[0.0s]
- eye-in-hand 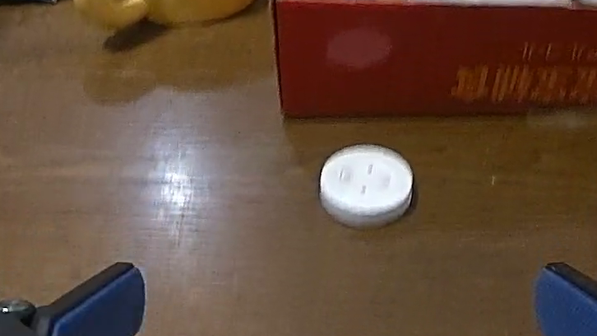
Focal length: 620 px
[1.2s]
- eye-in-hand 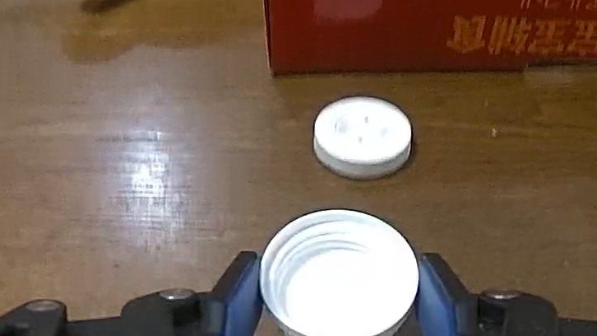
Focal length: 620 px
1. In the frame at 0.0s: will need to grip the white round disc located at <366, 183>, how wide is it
It's about 4.2 centimeters across.
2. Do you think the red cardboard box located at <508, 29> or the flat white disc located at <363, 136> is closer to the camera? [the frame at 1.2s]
The flat white disc is closer to the camera.
